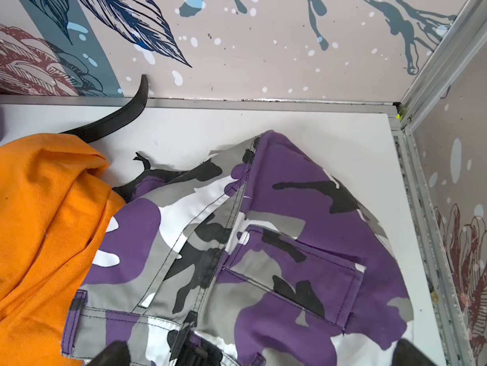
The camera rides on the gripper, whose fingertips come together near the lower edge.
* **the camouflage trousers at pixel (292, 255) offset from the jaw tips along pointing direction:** 0.166 m.
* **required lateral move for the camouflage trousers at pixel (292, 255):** Right.
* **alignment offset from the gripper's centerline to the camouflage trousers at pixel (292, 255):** Right: 0.033 m, down: 0.085 m.
